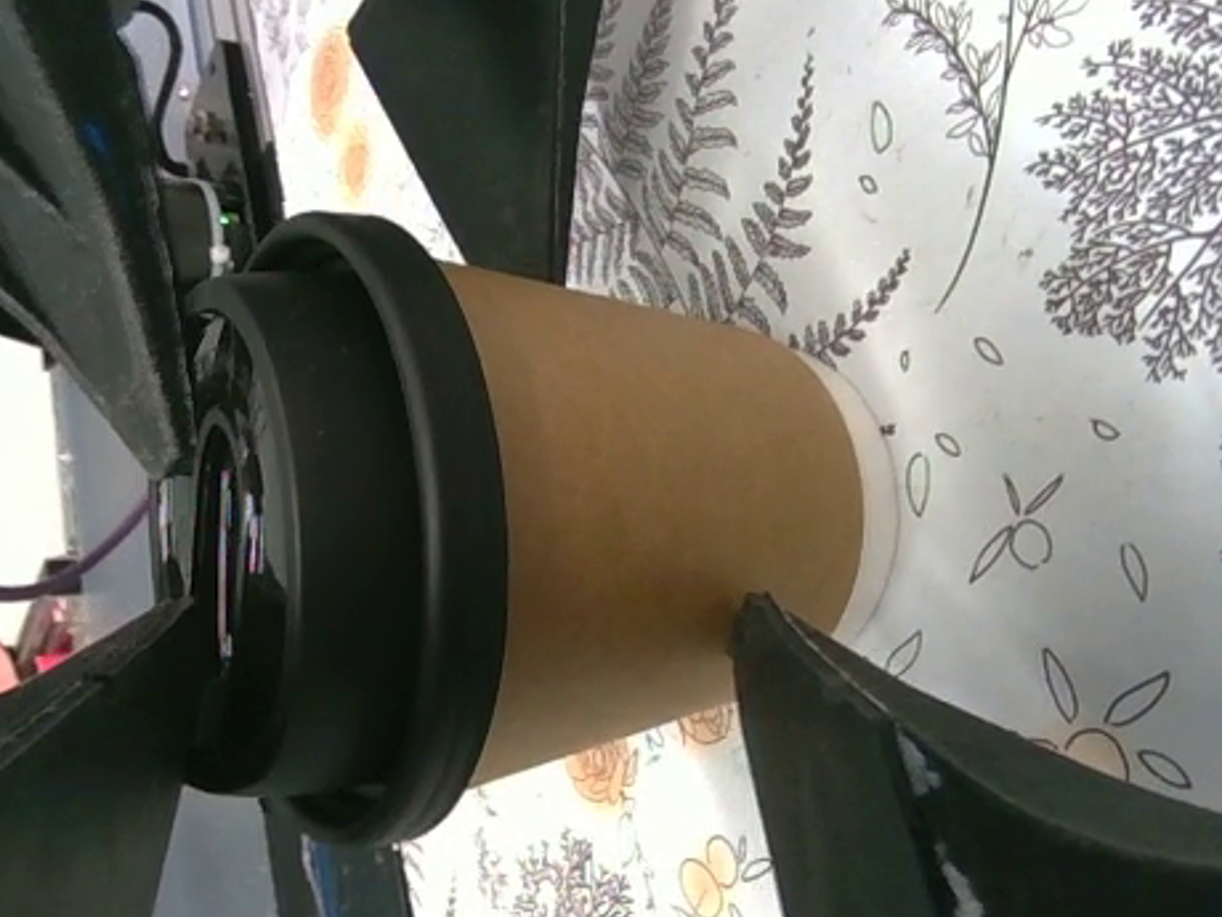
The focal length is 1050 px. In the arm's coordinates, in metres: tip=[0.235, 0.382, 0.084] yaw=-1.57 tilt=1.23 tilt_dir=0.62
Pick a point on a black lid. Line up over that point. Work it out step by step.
Black lid: at (349, 503)
Spot straight below the gripper: (472, 624)
Gap right in the picture ~ 0.020 m (measured in the arm's xy plane; from this camera angle, the point appears left of the landing spot)
Gap up in the picture ~ 0.017 m
Picture right, in the arm's axes = (cos(yaw), sin(yaw)) = (cos(-1.57), sin(-1.57)) = (0.001, -1.000)
Picture up, in the arm's axes = (-sin(yaw), cos(yaw)) = (1.000, 0.001)
Move = gap right * picture right + gap up * picture up = 0.020 * (0.001, -1.000) + 0.017 * (1.000, 0.001) = (0.017, -0.020) m
Goal = tip + move = (0.235, 0.382) + (0.017, -0.020) = (0.252, 0.362) m
Length of the move = sqrt(0.017**2 + (-0.020)**2) = 0.026 m
Lined up to begin with (within 0.02 m)? 0.026 >= 0.02, so no
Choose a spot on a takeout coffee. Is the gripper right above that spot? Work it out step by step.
Takeout coffee: at (495, 498)
Spot straight below the gripper: (472, 624)
Gap right in the picture ~ 0.026 m
Gap up in the picture ~ 0.018 m
Picture right, in the arm's axes = (cos(yaw), sin(yaw)) = (cos(-1.57), sin(-1.57)) = (0.001, -1.000)
Picture up, in the arm's axes = (-sin(yaw), cos(yaw)) = (1.000, 0.001)
Move = gap right * picture right + gap up * picture up = 0.026 * (0.001, -1.000) + 0.018 * (1.000, 0.001) = (0.018, -0.026) m
Goal = tip + move = (0.235, 0.382) + (0.018, -0.026) = (0.253, 0.356) m
Length of the move = sqrt(0.018**2 + (-0.026)**2) = 0.032 m
Lined up (within 0.02 m)? 0.032 >= 0.02, so no
